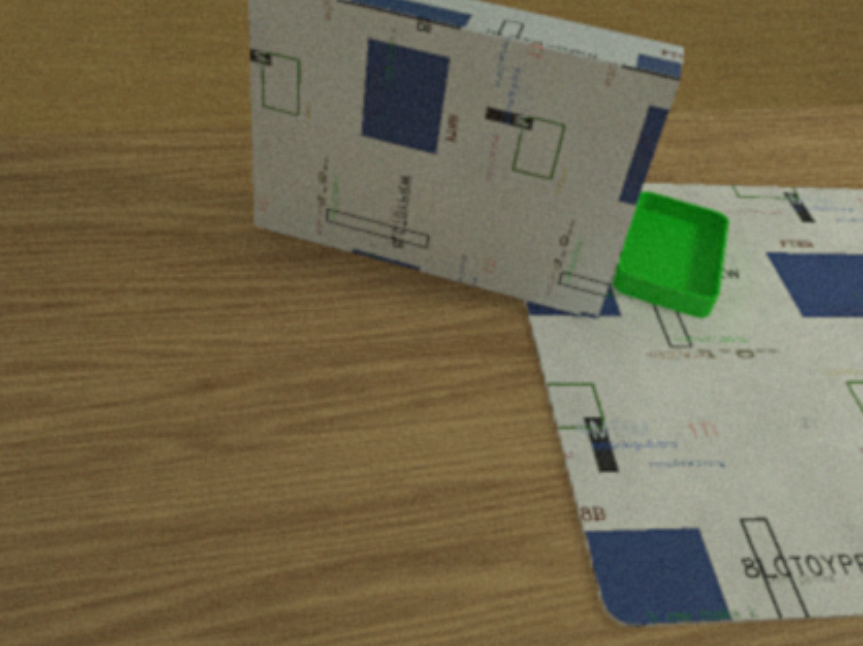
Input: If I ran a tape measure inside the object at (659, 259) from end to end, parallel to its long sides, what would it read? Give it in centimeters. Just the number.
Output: 8.8
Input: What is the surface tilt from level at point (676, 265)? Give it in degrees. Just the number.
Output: 0
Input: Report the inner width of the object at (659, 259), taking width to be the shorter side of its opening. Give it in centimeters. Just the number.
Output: 5.8
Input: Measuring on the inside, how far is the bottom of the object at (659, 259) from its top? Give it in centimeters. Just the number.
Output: 1.4
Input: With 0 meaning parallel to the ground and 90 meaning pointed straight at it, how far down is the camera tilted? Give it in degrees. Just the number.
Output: 46
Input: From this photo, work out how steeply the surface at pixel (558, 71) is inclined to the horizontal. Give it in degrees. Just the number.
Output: 90
